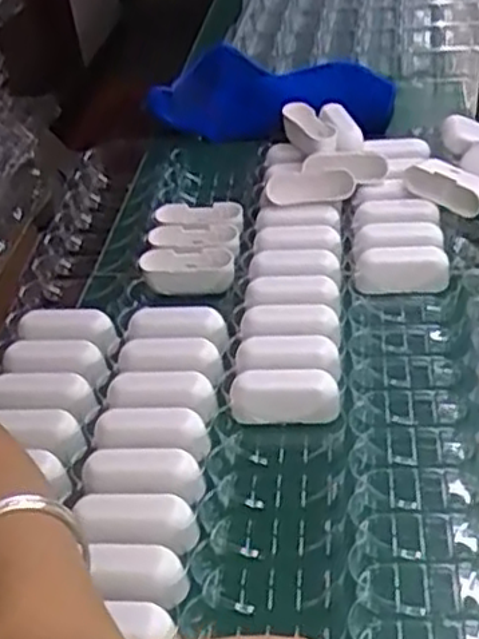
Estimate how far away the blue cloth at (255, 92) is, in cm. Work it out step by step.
Edges: (151, 89), (389, 124)
Physical size ≈ 22.4 cm
Size in pixels = sqrt((389 - 151)^2 + (124 - 89)^2) = 241 px
Focal length ≈ 820 px
Depth = focal length * physical size / size in pixels = 820 * 22.4 / 241 = 76.2 cm
